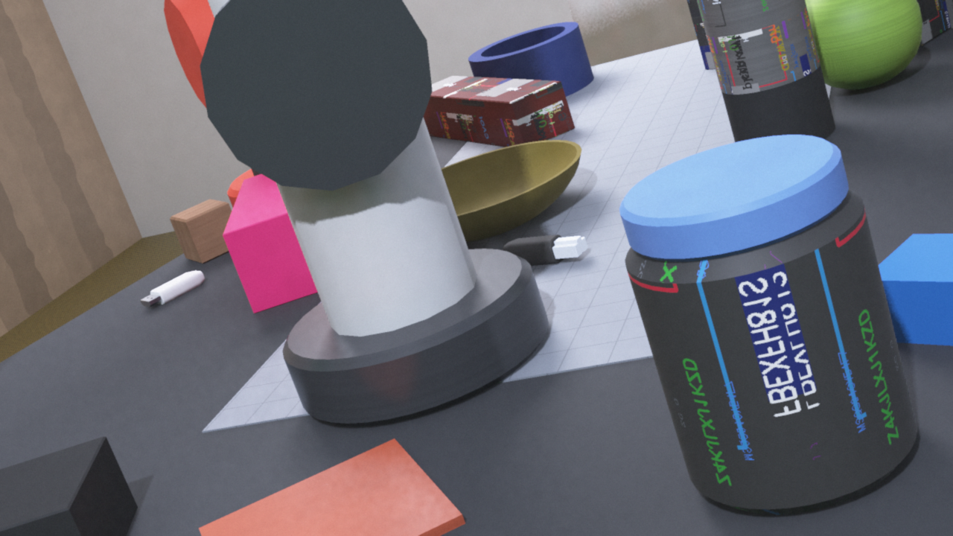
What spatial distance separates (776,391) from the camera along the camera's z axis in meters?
0.42

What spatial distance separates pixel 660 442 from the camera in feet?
1.69

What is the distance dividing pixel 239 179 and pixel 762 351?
710 millimetres

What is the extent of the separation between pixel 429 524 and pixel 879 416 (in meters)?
0.17

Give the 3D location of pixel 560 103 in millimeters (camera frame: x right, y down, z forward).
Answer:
(62, -123, 1009)

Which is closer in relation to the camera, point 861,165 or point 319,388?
point 319,388

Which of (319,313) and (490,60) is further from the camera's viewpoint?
(490,60)

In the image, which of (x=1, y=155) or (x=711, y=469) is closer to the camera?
(x=711, y=469)

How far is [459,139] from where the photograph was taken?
3.615 feet

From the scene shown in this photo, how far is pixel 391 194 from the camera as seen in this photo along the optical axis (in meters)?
0.60

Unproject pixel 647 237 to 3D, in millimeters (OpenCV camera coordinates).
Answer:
(54, -9, 424)

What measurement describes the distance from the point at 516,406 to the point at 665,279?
0.18m

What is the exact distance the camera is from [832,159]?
1.378 feet

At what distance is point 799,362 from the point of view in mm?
416

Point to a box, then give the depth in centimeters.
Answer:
(497, 110), 101.6 centimeters

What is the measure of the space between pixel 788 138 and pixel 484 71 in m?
0.70

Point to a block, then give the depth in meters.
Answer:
[202, 230], 0.991 meters

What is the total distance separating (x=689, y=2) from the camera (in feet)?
3.42

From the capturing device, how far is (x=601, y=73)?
117.5cm
